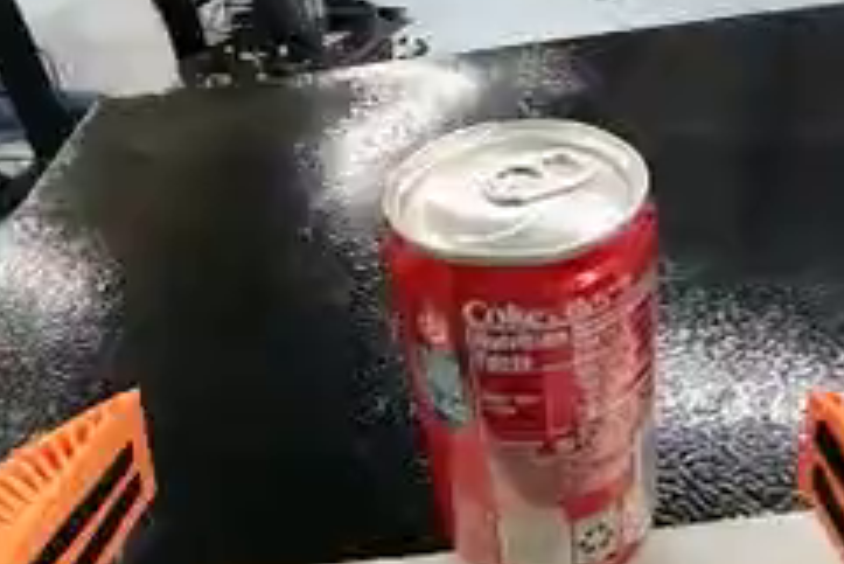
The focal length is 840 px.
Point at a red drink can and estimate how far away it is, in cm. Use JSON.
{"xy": [523, 355], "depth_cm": 16.4}
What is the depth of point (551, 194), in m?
0.17
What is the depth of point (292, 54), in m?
2.35
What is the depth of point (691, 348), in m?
0.28
